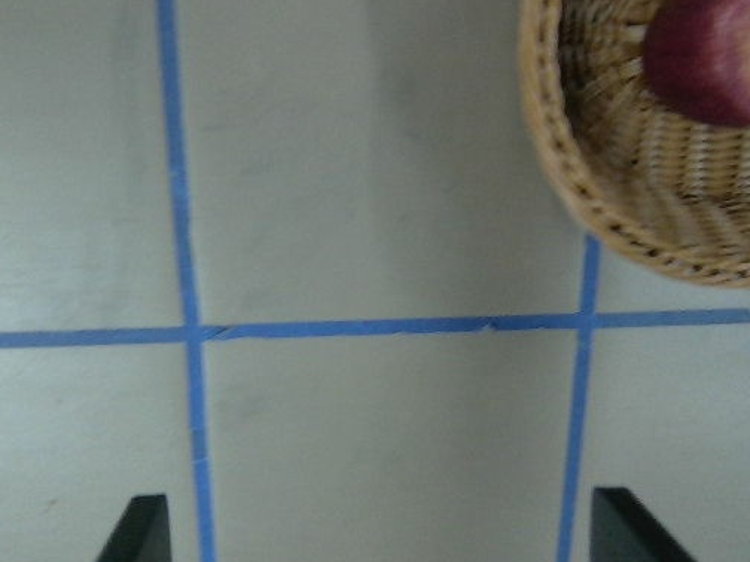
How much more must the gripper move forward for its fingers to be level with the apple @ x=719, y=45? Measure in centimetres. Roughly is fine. 17 centimetres.
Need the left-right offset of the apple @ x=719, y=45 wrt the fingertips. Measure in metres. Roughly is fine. Right 0.17 metres.
